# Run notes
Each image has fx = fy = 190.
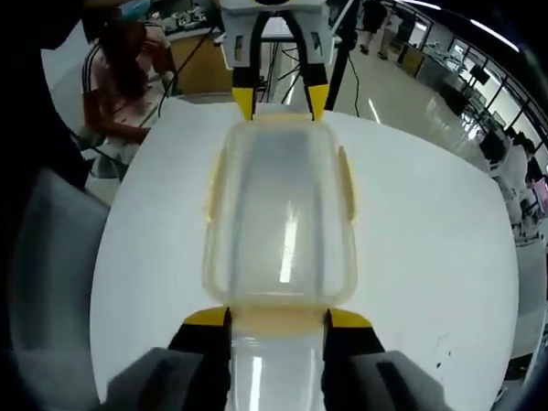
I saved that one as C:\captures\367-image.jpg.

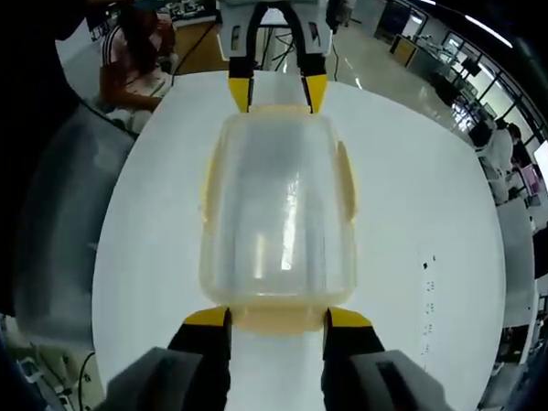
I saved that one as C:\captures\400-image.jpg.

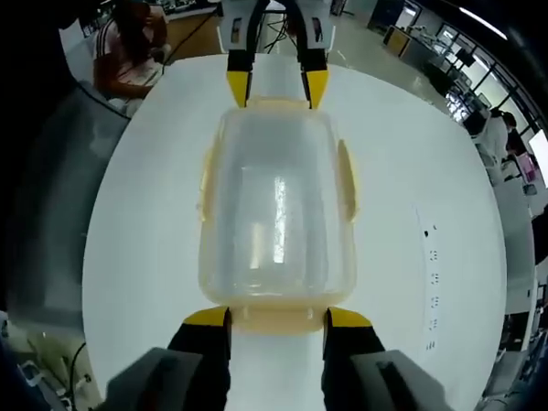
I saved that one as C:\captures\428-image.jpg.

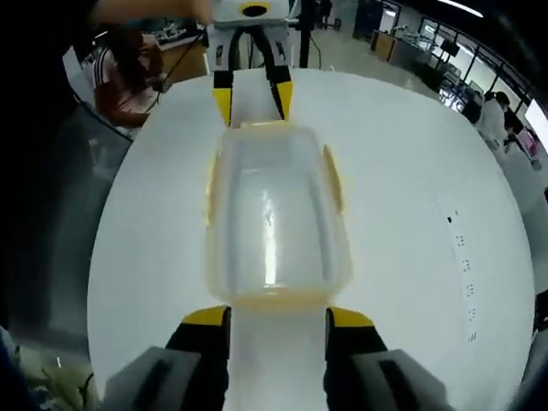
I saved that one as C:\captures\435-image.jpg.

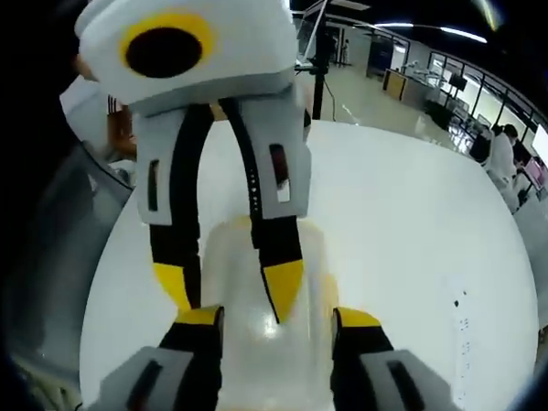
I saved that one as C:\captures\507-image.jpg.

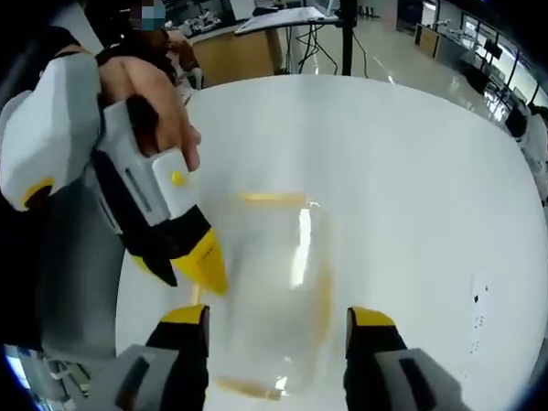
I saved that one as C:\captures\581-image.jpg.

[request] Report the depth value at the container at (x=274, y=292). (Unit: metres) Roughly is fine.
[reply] around 0.21m
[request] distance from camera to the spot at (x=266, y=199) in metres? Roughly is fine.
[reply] around 0.26m
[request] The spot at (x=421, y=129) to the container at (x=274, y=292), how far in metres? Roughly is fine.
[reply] around 0.39m
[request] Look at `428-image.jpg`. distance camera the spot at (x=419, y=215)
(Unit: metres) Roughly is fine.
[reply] around 0.27m
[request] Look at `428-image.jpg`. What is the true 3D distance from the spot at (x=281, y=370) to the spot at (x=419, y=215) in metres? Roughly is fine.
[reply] around 0.33m
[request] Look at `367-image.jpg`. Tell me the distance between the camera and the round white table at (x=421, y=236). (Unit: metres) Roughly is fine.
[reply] around 0.25m
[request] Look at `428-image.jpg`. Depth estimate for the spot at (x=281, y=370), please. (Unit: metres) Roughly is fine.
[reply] around 0.17m
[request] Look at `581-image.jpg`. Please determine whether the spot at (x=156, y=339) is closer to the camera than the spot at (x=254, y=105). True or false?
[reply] true
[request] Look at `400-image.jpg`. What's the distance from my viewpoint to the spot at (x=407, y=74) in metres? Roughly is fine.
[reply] around 2.50m
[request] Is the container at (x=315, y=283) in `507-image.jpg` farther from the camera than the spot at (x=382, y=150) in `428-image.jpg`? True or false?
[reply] false
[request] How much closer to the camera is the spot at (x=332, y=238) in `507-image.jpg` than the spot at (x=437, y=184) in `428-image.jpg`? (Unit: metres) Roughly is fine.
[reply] 0.06m
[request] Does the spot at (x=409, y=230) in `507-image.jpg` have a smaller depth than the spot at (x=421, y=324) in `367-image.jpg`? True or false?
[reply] false
